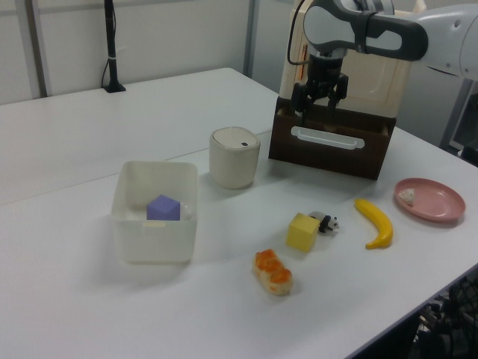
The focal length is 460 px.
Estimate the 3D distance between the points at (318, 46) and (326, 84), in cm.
20.6
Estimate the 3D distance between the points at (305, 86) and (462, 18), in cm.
40.1
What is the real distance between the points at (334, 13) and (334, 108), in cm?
34.2
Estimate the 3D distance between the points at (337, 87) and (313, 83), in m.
0.101
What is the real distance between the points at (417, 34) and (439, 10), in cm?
5.8
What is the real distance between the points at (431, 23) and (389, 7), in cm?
18.8
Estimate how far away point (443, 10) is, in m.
0.700
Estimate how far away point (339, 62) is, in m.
0.996
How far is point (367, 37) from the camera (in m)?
0.757
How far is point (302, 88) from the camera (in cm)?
101.7
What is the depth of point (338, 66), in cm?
100.2
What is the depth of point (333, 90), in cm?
106.5
